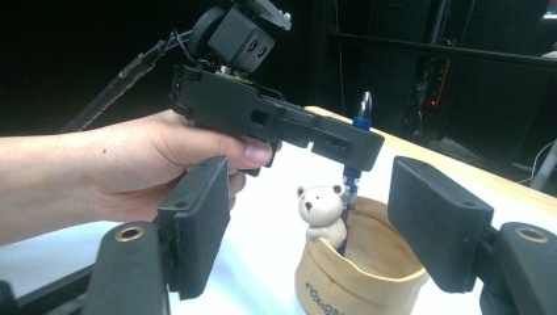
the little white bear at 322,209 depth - 0.17 m
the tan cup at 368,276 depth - 0.15 m
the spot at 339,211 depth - 0.17 m
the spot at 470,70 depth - 1.63 m
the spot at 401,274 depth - 0.20 m
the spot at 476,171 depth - 0.44 m
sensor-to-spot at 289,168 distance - 0.40 m
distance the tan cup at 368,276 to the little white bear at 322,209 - 0.04 m
